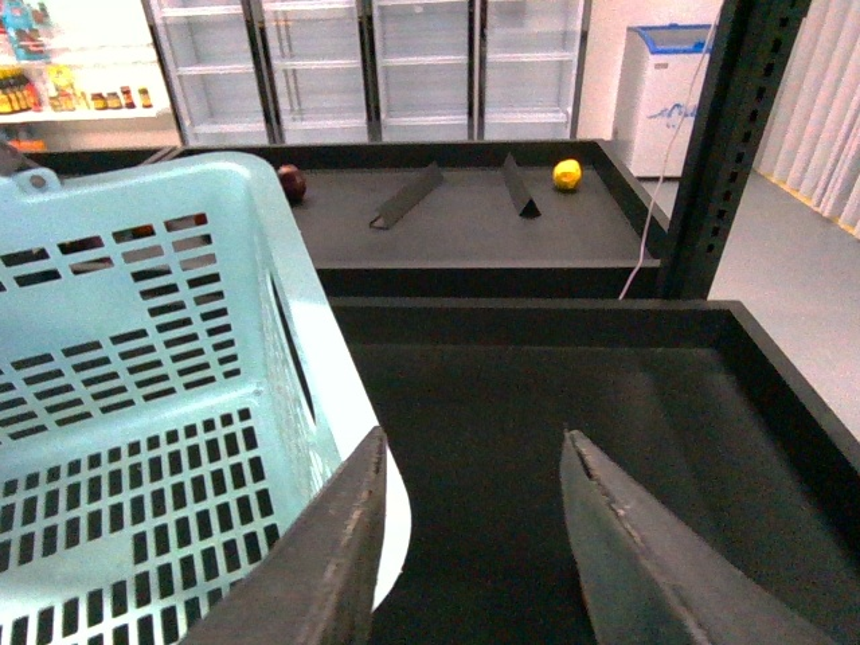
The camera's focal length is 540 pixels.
Determine whether the basket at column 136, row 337 is within 64 cm of the end-effector fingertips. Yes or no?
Yes
